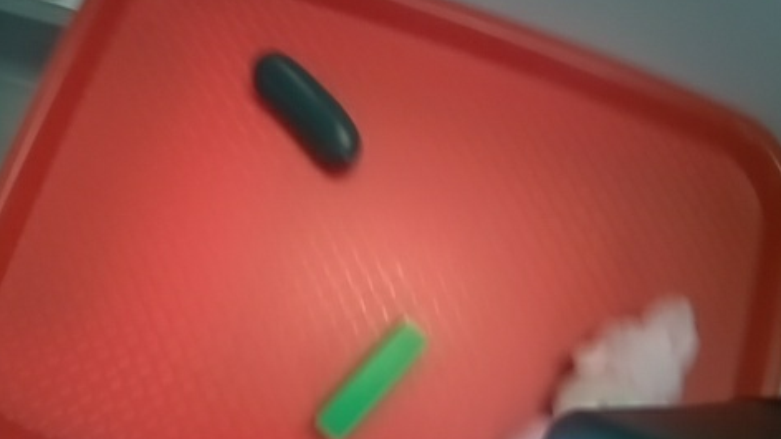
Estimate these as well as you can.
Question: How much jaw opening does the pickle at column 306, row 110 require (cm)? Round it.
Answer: 3 centimetres.

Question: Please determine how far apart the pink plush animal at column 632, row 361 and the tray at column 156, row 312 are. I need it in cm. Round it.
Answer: 23 centimetres.

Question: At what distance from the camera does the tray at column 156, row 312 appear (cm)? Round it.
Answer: 27 centimetres.

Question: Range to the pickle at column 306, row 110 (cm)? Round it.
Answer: 27 centimetres.

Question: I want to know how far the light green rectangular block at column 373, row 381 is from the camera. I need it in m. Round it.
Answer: 0.25 metres.

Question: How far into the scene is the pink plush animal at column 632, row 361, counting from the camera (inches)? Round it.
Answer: 10 inches.

